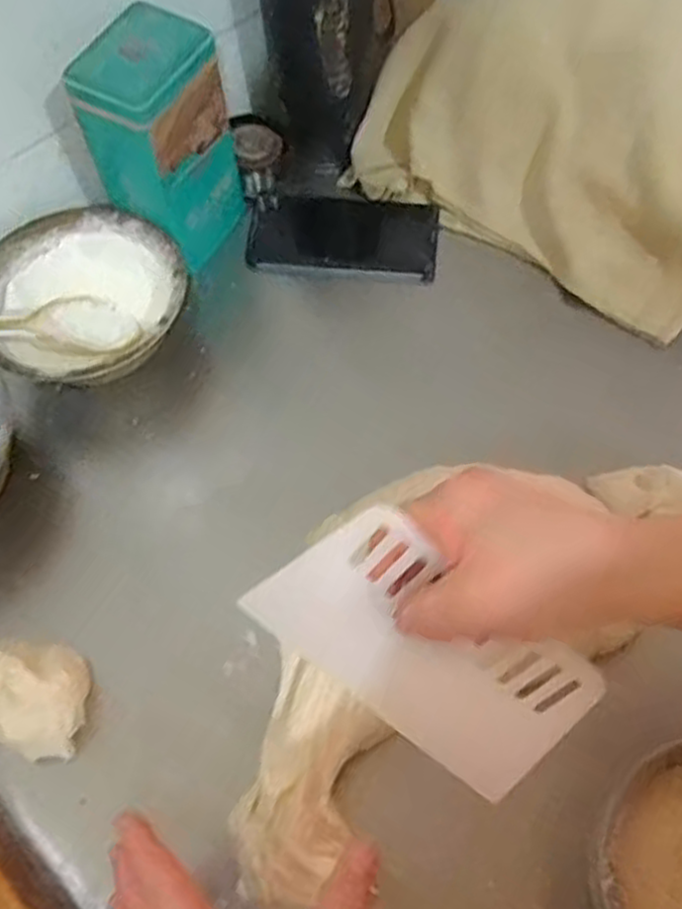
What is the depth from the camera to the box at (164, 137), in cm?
61.7
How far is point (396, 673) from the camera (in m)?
0.380
